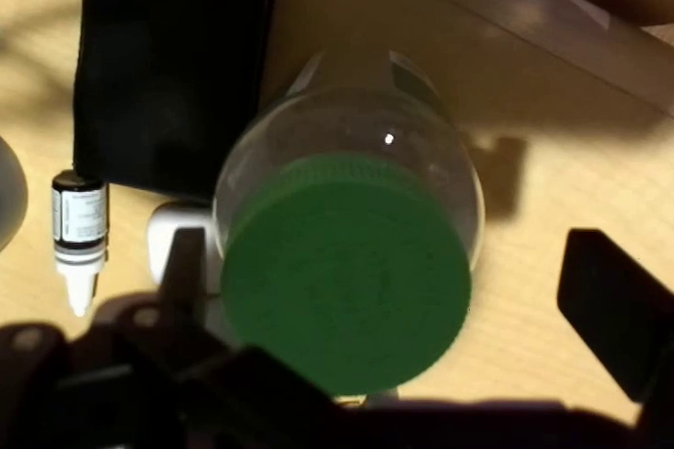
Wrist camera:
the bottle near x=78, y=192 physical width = 2.5 cm.
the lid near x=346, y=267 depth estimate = 15.6 cm.
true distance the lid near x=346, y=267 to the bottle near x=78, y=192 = 19.6 cm.
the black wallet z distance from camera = 28.5 cm.
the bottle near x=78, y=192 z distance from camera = 32.0 cm.
